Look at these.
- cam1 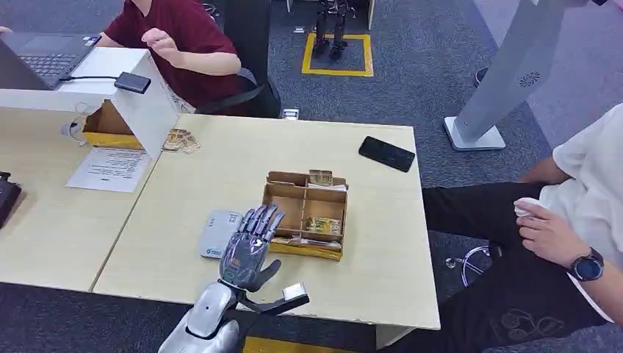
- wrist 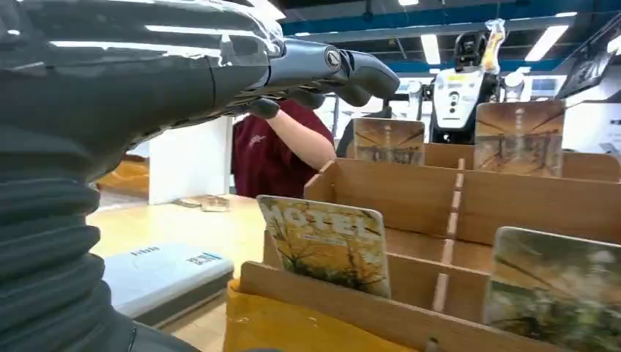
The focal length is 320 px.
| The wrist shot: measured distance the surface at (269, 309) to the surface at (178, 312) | 3.5 inches |
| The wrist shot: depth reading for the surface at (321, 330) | 4.8 inches |
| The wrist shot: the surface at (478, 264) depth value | 6.4 inches |
